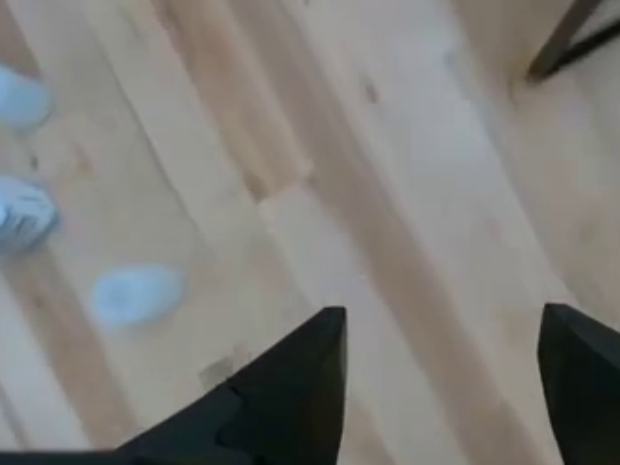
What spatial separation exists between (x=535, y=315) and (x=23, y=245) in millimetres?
339

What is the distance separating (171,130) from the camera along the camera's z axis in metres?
0.420

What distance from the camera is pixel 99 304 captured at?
366mm

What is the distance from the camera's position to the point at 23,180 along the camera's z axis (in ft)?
1.429

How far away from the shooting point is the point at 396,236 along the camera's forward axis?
39.5 cm

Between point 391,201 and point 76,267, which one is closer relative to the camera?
point 391,201

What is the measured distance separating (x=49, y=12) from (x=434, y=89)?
267 millimetres

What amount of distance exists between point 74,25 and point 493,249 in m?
0.320

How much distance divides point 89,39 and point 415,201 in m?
0.246

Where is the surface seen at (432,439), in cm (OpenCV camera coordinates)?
(8.1, 13.7, 39.1)

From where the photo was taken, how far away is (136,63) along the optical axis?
16.68 inches

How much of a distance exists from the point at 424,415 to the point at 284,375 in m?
0.340

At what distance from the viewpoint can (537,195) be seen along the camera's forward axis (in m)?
0.380

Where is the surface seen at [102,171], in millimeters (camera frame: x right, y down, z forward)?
(-137, -41, 428)

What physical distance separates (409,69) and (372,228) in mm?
108

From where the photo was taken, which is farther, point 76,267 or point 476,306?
point 76,267

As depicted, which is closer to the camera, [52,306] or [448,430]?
[448,430]

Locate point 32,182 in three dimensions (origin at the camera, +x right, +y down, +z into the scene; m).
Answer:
(-0.186, -0.034, 0.436)

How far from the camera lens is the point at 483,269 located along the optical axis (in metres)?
0.385

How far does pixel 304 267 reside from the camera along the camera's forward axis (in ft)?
1.329

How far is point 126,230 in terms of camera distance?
425 millimetres
